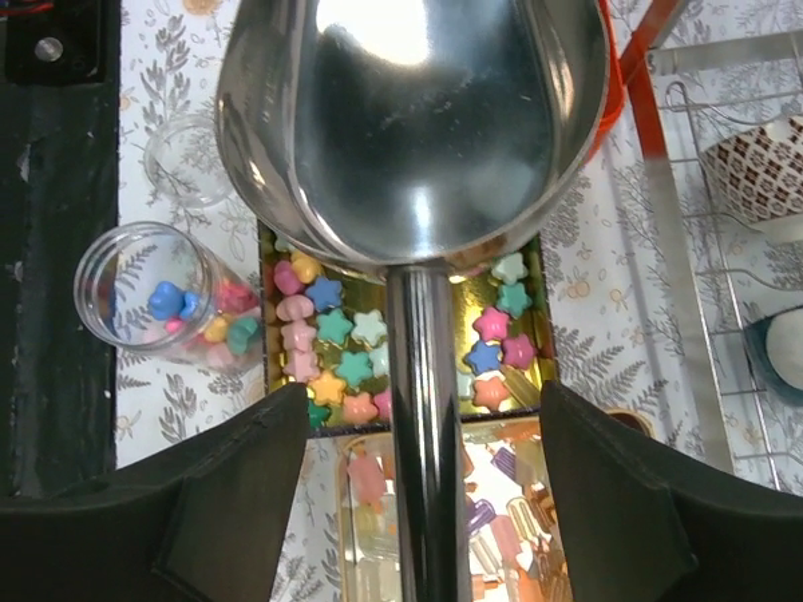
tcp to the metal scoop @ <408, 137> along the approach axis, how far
8.1 centimetres.
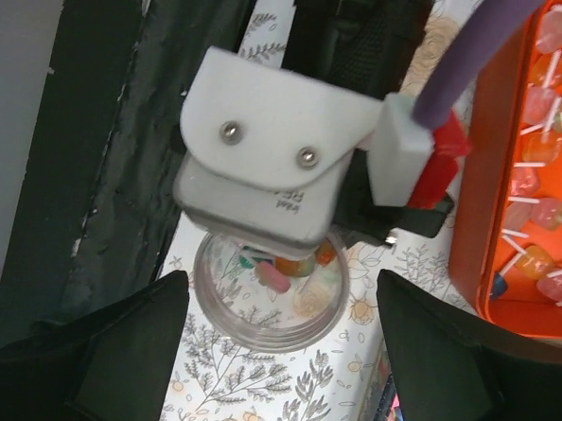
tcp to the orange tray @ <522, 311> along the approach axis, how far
3.4 centimetres.
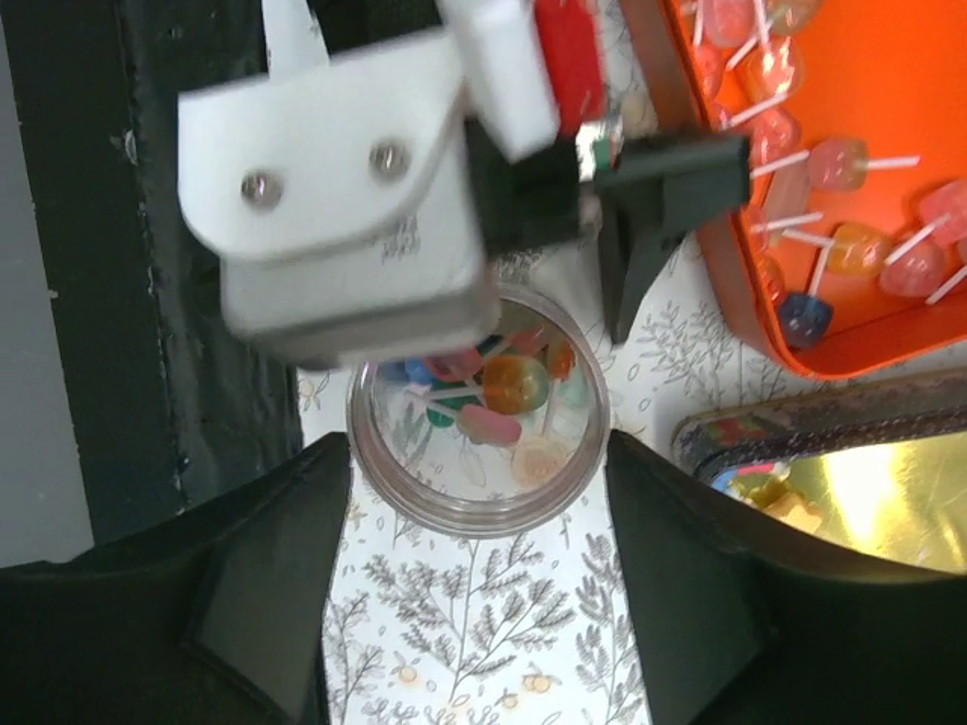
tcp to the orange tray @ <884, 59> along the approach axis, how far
14.9 centimetres.
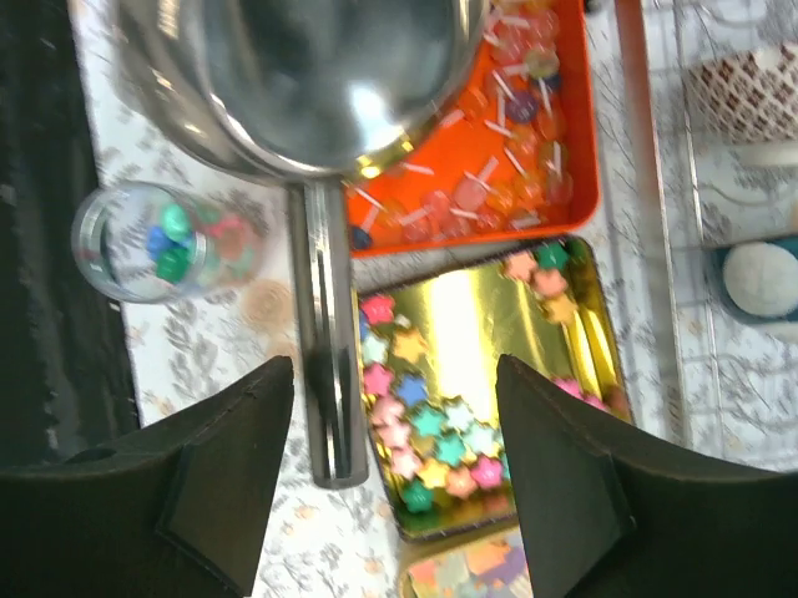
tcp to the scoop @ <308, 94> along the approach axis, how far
4.6 centimetres.
